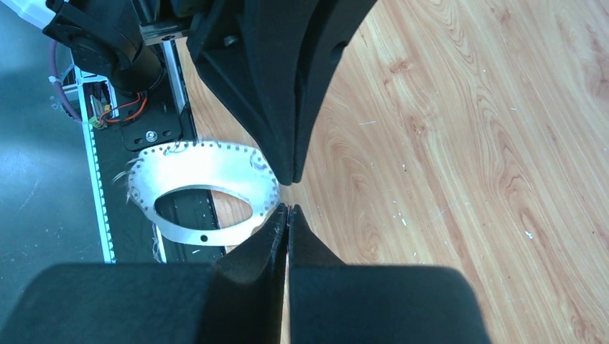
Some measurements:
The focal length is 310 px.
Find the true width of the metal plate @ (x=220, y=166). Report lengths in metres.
The metal plate @ (x=220, y=166): about 0.122 metres.
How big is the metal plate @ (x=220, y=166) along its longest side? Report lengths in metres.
Probably 0.176 metres.
